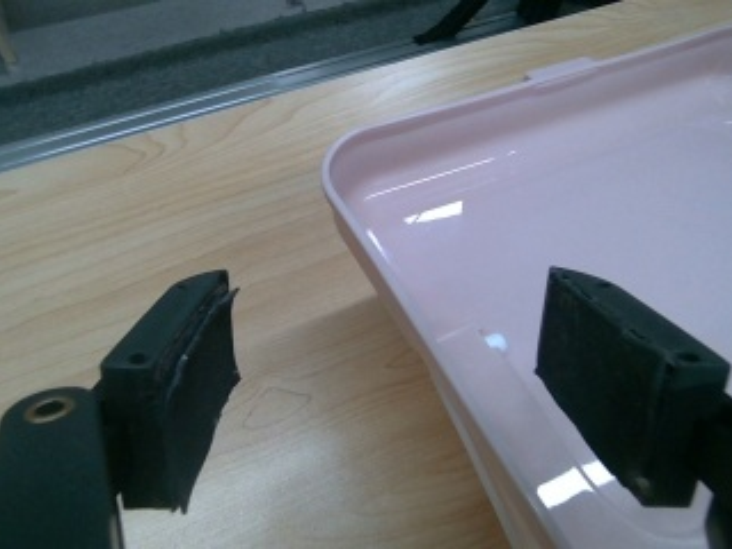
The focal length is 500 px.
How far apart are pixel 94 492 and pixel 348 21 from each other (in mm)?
1441

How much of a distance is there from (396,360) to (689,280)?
0.386 feet

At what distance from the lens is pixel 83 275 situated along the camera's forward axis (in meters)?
0.235

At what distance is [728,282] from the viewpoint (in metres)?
0.182

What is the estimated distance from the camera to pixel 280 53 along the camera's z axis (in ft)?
4.023

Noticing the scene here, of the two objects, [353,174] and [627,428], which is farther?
[353,174]

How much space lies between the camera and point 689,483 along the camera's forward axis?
7.2 cm

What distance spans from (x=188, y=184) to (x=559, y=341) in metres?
0.232

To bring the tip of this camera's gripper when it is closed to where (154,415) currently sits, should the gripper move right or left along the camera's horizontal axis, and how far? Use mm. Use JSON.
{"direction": "left", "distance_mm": 32}

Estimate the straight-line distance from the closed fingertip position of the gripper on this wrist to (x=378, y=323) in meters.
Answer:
0.128

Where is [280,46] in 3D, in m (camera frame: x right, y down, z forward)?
(-0.218, -0.578, 1.239)

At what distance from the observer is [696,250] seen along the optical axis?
0.187 meters

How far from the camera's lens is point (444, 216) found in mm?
180

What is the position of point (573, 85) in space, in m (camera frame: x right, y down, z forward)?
(0.078, -0.072, 0.192)

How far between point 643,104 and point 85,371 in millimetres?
266

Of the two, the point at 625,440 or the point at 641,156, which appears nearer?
the point at 625,440

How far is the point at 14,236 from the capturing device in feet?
0.796

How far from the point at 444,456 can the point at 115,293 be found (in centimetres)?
17.0

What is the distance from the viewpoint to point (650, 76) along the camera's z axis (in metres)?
0.208

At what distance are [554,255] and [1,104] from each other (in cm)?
131.6

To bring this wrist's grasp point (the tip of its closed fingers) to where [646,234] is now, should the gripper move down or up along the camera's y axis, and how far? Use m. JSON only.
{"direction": "up", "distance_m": 0.021}

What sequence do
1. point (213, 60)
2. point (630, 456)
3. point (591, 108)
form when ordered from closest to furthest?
point (630, 456), point (591, 108), point (213, 60)

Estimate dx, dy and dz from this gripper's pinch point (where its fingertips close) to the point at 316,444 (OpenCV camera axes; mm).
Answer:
(-24, 66, 95)

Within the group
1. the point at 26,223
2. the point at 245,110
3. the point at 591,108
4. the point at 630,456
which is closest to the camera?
the point at 630,456

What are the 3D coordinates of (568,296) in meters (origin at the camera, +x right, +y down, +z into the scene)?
(0.035, 0.004, 0.089)

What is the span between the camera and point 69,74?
112.9 centimetres

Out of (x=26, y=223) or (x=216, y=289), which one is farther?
(x=26, y=223)
